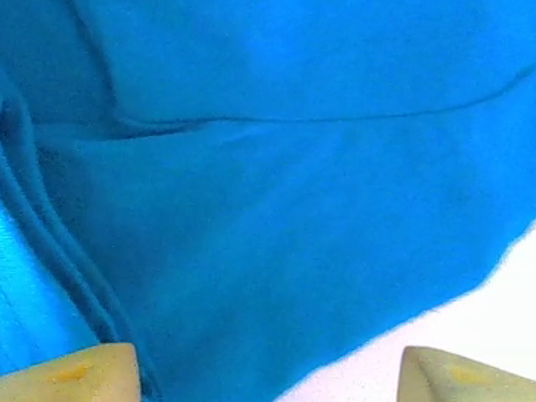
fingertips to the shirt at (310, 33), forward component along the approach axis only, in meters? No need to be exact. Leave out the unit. 0.07
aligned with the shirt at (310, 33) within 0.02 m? Nope
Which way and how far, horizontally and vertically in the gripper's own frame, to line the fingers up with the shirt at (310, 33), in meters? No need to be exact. right 0.01, up 0.04
